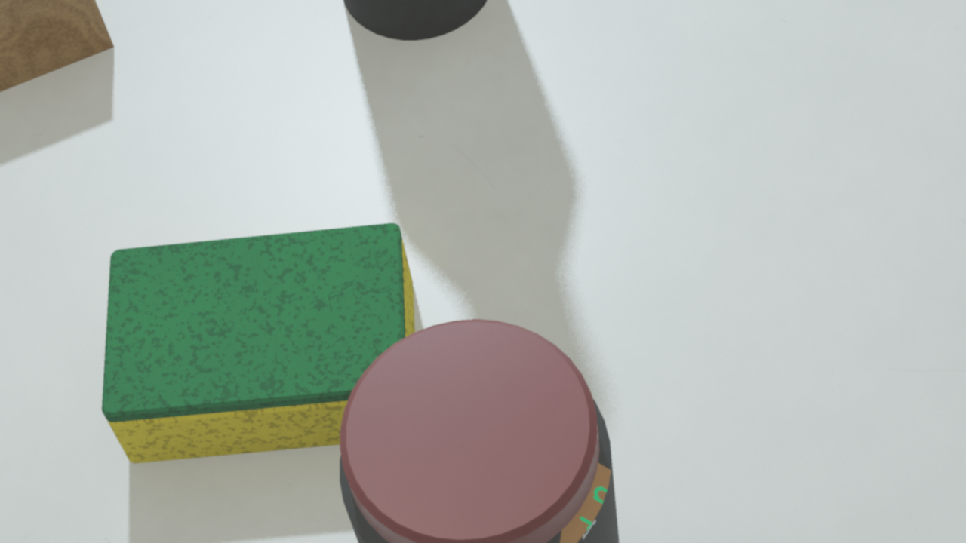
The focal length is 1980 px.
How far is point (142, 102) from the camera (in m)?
0.748
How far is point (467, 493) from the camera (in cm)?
51.1
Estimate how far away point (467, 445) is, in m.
0.519
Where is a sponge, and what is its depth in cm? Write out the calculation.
Location: (248, 338)
Endpoints: (104, 358), (415, 328)
Size in the image = sqrt((415 - 104)^2 + (358 - 328)^2) = 312 px
Physical size: about 10.2 cm
Depth = focal length * physical size / size in the image = 1980 * 10.2 / 312 = 64.7 cm
